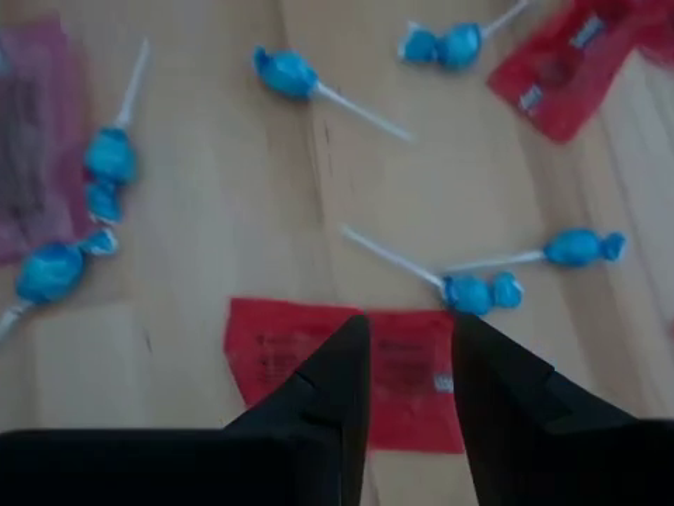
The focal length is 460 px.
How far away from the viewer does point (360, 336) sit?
0.300 feet

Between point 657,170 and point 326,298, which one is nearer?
point 326,298

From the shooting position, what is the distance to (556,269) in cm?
22.3

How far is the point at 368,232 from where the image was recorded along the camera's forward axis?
21.9 centimetres

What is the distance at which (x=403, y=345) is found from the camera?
20.8 cm

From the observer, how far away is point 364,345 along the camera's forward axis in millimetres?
88

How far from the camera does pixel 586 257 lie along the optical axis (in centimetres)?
21.4

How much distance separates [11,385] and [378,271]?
163mm

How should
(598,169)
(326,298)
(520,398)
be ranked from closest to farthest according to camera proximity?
(520,398)
(326,298)
(598,169)

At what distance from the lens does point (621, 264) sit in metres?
0.227

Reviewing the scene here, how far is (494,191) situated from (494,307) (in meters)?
0.059

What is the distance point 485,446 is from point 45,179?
0.707 ft

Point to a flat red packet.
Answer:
[379,378]

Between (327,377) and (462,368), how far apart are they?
0.030 meters

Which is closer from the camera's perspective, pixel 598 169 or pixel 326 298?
pixel 326 298

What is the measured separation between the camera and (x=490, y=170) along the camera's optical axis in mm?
231

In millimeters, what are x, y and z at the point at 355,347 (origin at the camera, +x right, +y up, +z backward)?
(4, -18, -86)

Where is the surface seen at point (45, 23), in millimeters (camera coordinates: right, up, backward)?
(-141, 111, -226)
